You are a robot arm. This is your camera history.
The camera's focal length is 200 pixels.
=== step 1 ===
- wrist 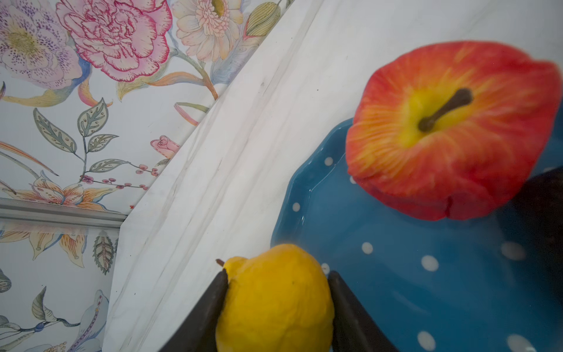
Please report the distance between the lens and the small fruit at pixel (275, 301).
68 millimetres
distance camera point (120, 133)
386 millimetres
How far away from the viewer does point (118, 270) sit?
424 millimetres
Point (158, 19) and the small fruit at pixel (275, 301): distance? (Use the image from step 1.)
372 millimetres
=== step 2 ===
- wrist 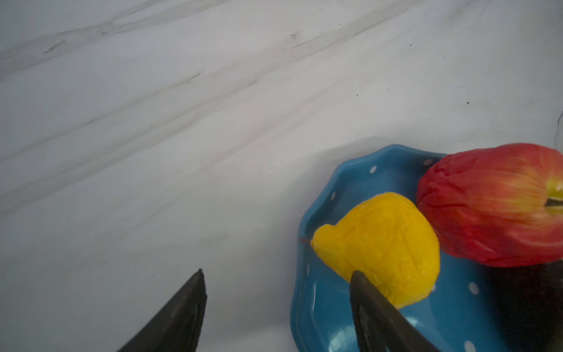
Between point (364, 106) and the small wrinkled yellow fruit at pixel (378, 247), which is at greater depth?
point (364, 106)
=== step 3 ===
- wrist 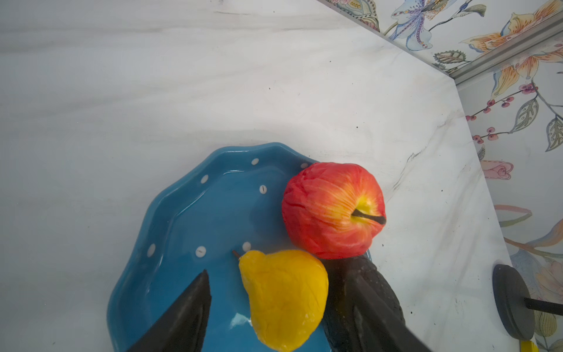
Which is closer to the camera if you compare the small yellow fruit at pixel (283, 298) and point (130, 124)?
the small yellow fruit at pixel (283, 298)
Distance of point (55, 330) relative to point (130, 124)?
117 millimetres
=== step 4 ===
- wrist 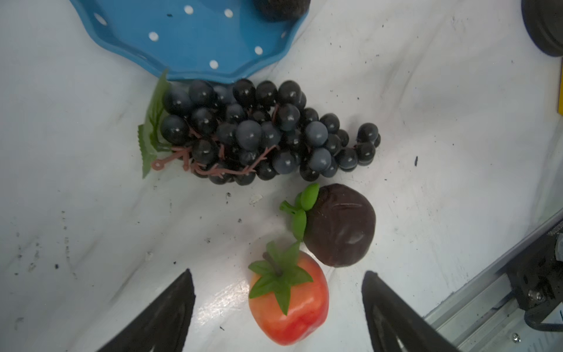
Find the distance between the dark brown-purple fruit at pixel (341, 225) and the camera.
136 millimetres
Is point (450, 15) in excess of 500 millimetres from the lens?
no
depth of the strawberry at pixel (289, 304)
127 millimetres
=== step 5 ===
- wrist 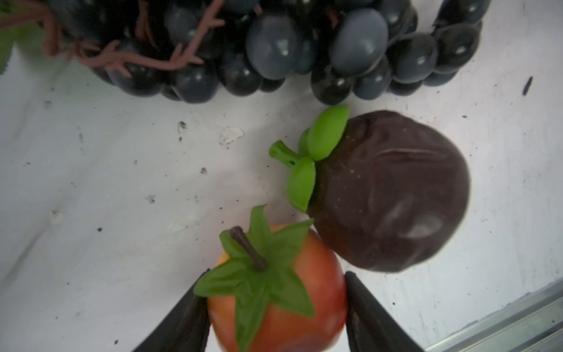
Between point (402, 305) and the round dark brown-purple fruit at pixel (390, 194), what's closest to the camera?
the round dark brown-purple fruit at pixel (390, 194)
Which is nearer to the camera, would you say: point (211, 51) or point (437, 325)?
point (211, 51)
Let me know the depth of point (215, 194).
107 millimetres
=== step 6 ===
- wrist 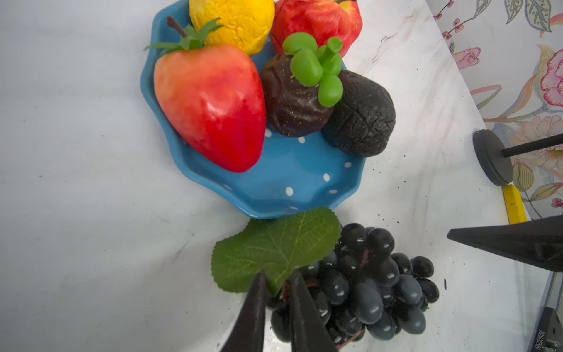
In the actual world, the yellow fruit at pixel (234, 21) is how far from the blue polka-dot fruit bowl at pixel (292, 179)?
111 millimetres
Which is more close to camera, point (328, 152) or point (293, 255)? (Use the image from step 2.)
point (293, 255)
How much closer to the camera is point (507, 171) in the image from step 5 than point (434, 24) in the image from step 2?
138 millimetres
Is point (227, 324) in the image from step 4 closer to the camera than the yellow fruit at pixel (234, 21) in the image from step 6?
no
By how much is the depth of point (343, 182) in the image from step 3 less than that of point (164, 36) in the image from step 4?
41 millimetres
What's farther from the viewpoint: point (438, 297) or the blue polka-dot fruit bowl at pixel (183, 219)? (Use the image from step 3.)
point (438, 297)
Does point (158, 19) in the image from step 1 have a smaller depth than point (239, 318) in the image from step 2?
no
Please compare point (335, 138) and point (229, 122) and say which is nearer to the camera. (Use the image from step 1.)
point (335, 138)
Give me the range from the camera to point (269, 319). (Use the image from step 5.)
67 millimetres
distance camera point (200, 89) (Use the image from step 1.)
375 millimetres
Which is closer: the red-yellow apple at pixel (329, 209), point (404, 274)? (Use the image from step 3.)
the red-yellow apple at pixel (329, 209)
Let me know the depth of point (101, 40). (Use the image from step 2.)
194 millimetres
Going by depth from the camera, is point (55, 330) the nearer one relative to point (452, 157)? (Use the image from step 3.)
yes
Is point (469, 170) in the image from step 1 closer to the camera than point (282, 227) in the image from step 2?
yes
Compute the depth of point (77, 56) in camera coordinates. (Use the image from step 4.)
156 millimetres
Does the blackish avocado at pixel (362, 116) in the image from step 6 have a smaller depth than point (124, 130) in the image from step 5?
no
